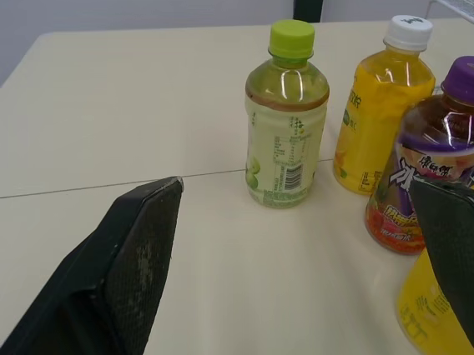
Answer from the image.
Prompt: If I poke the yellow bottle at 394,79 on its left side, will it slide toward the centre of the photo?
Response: no

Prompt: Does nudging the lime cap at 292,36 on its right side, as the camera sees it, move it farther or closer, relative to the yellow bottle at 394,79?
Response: farther

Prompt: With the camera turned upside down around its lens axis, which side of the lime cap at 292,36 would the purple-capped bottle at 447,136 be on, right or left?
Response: left

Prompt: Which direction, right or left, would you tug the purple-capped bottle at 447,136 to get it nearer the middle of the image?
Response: left

